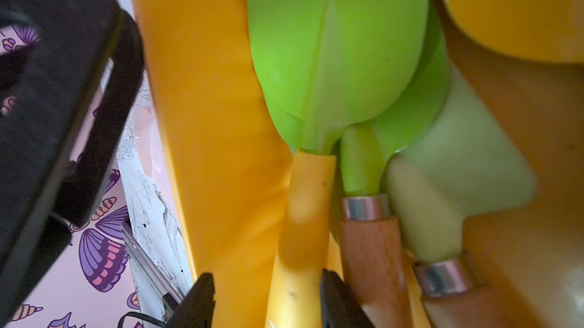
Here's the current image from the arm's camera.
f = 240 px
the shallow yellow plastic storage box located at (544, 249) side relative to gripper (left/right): right
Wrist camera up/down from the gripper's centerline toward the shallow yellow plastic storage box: up
